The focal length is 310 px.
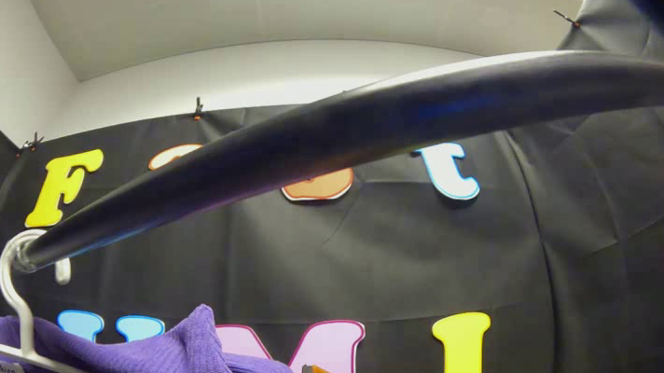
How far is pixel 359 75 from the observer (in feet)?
5.908

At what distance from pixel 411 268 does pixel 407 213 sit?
158 millimetres

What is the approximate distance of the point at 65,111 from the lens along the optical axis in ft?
5.175

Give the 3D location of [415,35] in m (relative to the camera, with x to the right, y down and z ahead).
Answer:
(0.715, -1.399, 2.064)

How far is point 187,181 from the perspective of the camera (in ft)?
0.224

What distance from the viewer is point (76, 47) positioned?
5.087ft

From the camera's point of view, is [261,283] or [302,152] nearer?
[302,152]

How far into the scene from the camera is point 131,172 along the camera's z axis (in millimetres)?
723

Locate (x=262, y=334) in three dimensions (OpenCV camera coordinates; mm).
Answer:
(-130, 327, 503)

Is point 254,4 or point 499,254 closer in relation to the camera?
point 499,254

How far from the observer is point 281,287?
571 millimetres

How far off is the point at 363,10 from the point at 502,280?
2.143m

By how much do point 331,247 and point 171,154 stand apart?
563mm

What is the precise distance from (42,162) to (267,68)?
4.969ft

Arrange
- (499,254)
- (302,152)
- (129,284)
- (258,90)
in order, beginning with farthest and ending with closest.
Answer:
1. (258,90)
2. (499,254)
3. (129,284)
4. (302,152)

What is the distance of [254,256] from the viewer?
0.611 m

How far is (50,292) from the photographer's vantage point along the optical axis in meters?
0.454
